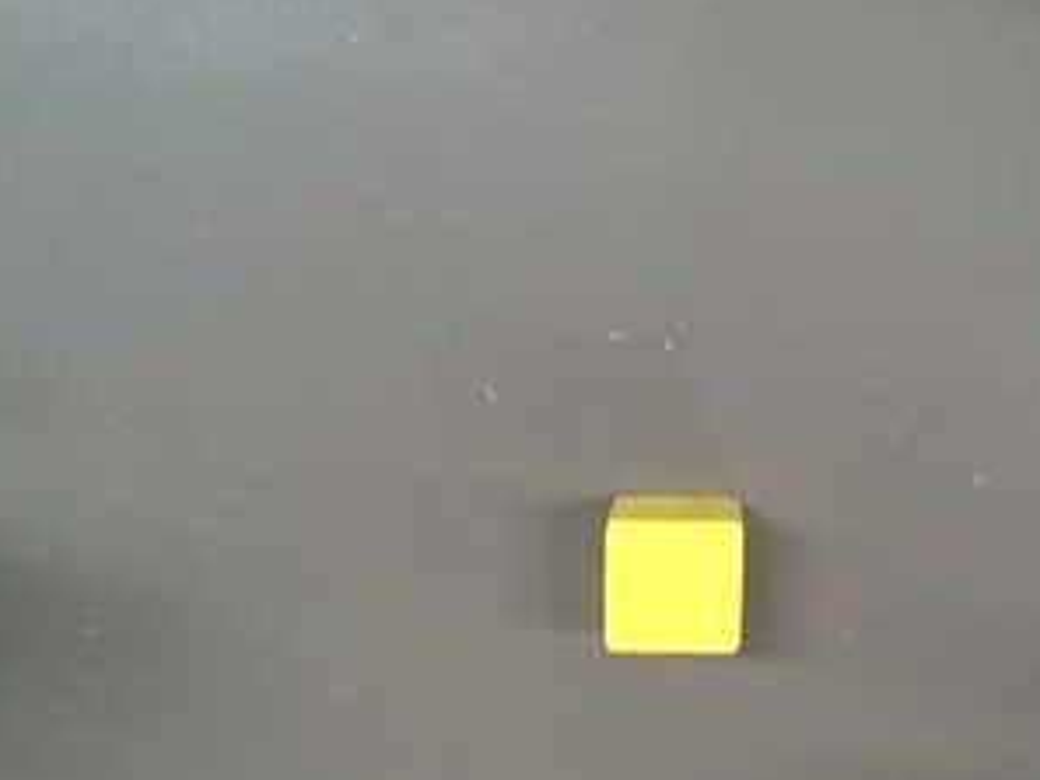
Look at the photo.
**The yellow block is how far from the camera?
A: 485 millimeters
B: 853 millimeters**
A

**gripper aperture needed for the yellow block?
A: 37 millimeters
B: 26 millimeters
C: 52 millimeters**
C

